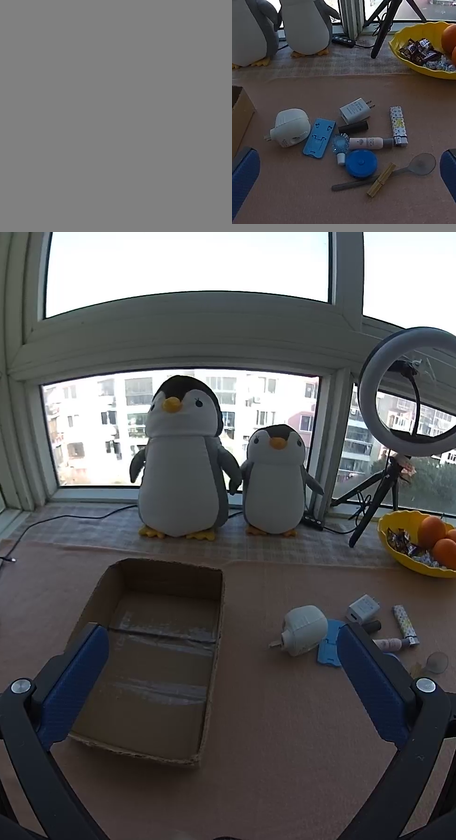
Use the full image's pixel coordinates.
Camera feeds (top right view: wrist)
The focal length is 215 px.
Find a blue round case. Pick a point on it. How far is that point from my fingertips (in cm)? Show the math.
Where the fingertips would meet: pixel (351, 146), depth ≈ 12.9 cm
Blue round case: pixel (361, 163), depth ≈ 31.7 cm
Forward = object depth - fingertip depth = 31.7 - 12.9 = 18.8 cm
Right of the fingertips ≈ 1.8 cm
Down from the fingertips ≈ 8.1 cm
Total distance = sqrt(forward^2 + right^2 + down^2) = sqrt(18.8^2 + 1.8^2 + 8.1^2) = 20.5 cm
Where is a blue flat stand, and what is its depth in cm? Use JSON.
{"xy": [319, 137], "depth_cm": 36.8}
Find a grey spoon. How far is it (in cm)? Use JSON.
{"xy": [397, 171], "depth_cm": 30.9}
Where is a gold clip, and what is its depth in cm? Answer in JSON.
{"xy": [381, 180], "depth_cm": 28.8}
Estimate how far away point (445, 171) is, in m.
0.099
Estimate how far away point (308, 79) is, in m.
0.494
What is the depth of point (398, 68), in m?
0.495
